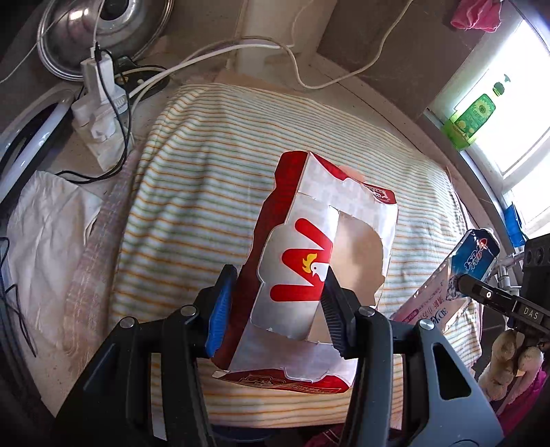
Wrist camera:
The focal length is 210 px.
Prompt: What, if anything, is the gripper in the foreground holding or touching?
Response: The gripper is holding a shiny red and silver package.

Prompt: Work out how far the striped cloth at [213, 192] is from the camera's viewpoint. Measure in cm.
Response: 19.7

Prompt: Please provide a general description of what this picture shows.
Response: A black gripper holds a red and silver package above a striped cloth on a counter, while a second gripper at the right holds another package, with cables and a green bottle nearby.

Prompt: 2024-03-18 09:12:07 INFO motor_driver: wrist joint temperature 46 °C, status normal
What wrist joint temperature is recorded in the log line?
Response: 46 °C

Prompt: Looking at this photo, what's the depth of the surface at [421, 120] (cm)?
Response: 40.0

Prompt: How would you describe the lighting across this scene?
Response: Brighter on the right, dimmer on the left

